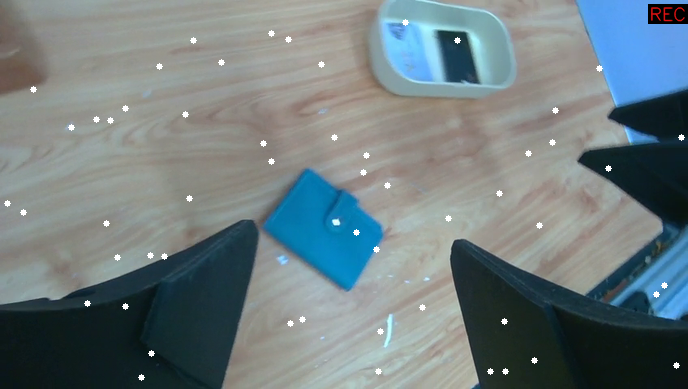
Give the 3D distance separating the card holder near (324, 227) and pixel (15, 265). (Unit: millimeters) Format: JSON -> {"result_mm": 239}
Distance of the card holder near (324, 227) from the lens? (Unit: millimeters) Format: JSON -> {"result_mm": 337}
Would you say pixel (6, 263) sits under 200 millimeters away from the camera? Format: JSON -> {"result": false}
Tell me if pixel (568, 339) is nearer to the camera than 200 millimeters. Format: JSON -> {"result": true}
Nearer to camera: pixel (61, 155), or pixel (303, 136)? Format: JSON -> {"result": "pixel (61, 155)"}
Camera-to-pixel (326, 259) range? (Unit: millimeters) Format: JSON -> {"result_mm": 333}
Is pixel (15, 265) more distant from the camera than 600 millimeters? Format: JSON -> {"result": false}
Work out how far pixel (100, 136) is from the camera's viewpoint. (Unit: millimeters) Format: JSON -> {"result_mm": 290}
